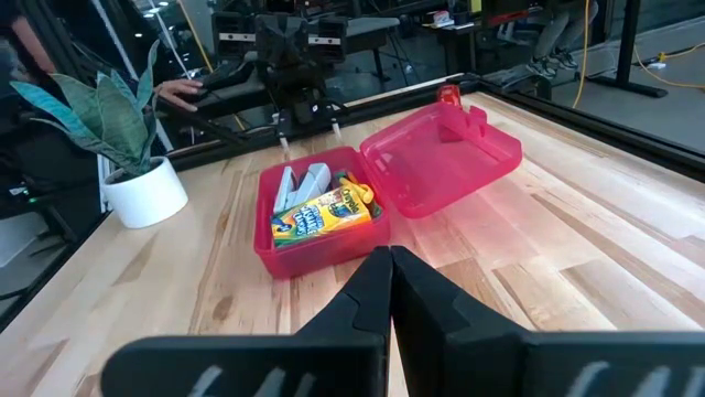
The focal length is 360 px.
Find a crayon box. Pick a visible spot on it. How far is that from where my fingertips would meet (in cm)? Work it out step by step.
Where the fingertips would meet: at (393, 259), depth ≈ 10.9 cm
Crayon box: at (325, 212), depth ≈ 35.2 cm
Forward = object depth - fingertip depth = 35.2 - 10.9 = 24.3 cm
Right of the fingertips ≈ -4.4 cm
Down from the fingertips ≈ -0.5 cm
Distance = sqrt(forward^2 + right^2 + down^2) = sqrt(24.3^2 + (-4.4)^2 + (-0.5)^2) = 24.7 cm
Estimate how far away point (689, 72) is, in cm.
285.7
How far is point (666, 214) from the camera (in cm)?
31.5
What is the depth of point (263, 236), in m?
0.367
